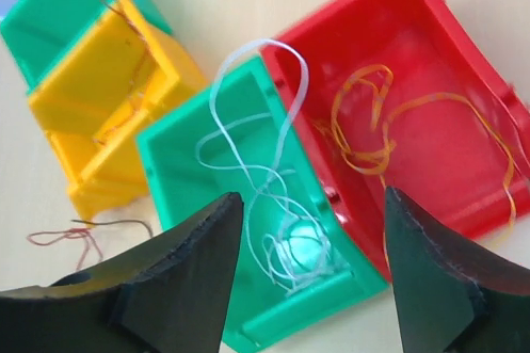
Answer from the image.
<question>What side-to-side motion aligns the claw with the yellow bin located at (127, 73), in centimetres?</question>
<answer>About 19.4 cm left, I think.</answer>
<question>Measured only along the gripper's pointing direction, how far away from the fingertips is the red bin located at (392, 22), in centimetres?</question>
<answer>I'd say 19.0 cm.</answer>
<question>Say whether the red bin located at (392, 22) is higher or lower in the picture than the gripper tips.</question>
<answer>The red bin located at (392, 22) is higher in the picture.</answer>
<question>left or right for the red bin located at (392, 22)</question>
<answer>Right, I think.</answer>
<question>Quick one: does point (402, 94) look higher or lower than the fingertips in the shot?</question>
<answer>In the shot, point (402, 94) appears higher than the fingertips.</answer>
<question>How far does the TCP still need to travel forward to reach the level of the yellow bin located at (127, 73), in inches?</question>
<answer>About 9.7 in.</answer>
